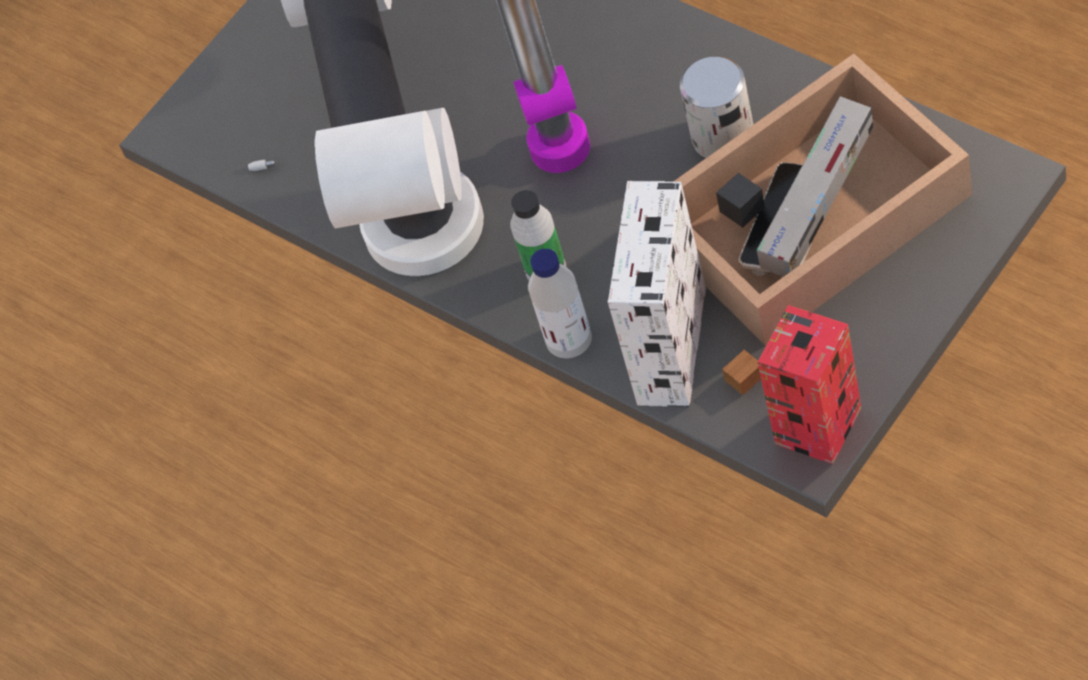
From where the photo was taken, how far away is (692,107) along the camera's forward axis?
3.19 metres

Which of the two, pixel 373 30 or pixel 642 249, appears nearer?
pixel 642 249

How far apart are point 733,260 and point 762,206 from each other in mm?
69

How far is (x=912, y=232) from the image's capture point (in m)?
3.15

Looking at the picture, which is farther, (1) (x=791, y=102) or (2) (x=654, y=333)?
(1) (x=791, y=102)

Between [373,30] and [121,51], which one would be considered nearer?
[373,30]

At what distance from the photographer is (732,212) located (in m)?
3.17

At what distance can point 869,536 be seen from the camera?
13.149ft

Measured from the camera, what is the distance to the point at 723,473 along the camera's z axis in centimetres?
410.8

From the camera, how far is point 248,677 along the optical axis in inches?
159.98

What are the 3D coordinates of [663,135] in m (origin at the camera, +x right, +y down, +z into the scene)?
(0.140, -0.240, 3.303)

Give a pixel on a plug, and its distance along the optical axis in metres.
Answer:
(260,165), 3.375 metres

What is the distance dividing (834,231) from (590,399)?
42.99 inches

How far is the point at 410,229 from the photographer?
3.23 meters

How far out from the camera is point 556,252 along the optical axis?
3178 millimetres

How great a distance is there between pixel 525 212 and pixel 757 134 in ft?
0.95

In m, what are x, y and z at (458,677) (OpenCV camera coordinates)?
(-0.122, 0.480, 4.003)

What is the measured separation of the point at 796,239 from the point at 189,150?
31.22 inches
